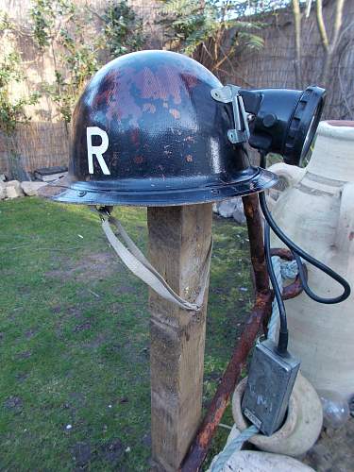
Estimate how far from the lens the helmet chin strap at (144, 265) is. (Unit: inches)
23.6 inches

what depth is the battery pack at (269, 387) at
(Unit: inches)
24.7 inches

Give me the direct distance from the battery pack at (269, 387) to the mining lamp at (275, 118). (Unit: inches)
13.5 inches

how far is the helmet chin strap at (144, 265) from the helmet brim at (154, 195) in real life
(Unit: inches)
3.8 inches

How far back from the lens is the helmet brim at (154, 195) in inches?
21.8 inches

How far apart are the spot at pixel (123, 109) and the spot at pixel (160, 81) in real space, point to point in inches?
2.2 inches

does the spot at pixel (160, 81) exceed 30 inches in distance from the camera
no

